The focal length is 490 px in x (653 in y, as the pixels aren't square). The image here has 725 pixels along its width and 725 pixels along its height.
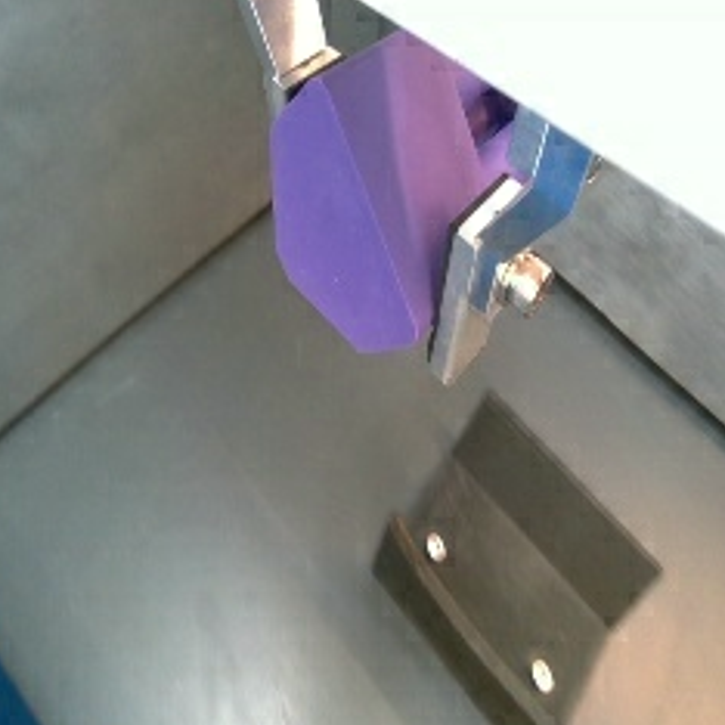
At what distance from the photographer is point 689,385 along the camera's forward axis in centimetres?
34.7

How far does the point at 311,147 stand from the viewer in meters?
0.132

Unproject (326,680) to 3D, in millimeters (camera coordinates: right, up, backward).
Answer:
(-20, -132, -264)

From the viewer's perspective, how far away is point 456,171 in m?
0.144

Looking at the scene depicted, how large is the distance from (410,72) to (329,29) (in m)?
0.308

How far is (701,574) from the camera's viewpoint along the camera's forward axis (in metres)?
0.307

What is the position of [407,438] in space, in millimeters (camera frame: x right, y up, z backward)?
(30, -38, -326)

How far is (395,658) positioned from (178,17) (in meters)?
0.342

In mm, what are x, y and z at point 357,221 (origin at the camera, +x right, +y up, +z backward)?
(-1, 28, -130)

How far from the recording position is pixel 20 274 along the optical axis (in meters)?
0.293

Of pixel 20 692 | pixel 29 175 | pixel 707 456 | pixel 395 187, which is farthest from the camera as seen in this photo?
pixel 707 456

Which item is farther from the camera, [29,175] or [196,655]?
[29,175]

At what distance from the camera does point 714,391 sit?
1.121ft

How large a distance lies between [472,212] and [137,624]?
10.03 inches

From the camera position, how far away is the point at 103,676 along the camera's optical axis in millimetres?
254

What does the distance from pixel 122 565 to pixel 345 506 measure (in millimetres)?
135

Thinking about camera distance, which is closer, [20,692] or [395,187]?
[395,187]

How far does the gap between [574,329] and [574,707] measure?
19.9 centimetres

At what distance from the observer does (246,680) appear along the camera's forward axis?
261 millimetres

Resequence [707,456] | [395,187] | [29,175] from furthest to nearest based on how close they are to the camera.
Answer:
[707,456] > [29,175] > [395,187]

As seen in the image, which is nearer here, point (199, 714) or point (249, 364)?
point (199, 714)

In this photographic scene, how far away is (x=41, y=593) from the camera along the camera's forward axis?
0.267 meters

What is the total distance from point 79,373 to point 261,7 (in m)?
0.266
